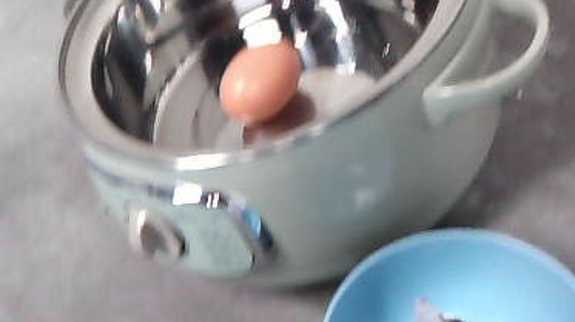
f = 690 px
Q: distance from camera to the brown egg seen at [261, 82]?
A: 419 mm
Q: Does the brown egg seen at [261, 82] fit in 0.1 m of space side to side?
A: yes
